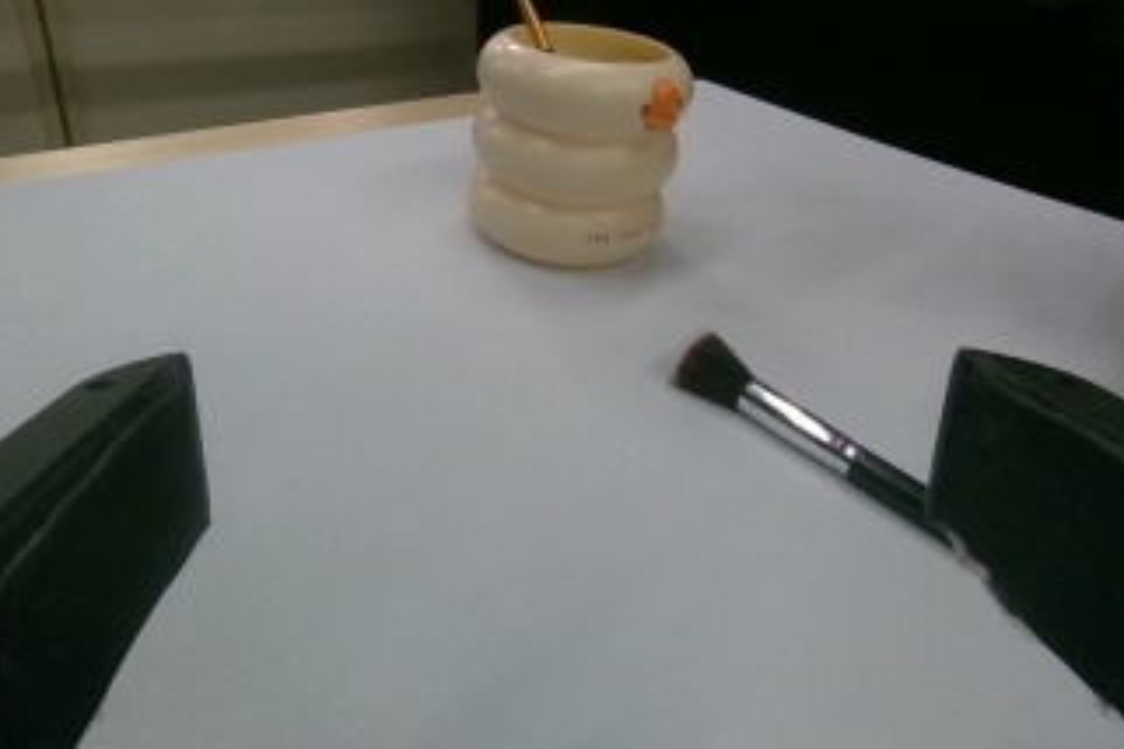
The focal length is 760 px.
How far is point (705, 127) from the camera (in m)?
0.588
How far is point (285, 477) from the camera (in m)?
0.236
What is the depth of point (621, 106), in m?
0.322
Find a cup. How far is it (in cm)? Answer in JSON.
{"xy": [586, 99], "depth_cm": 32.2}
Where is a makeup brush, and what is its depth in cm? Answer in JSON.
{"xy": [716, 376], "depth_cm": 28.8}
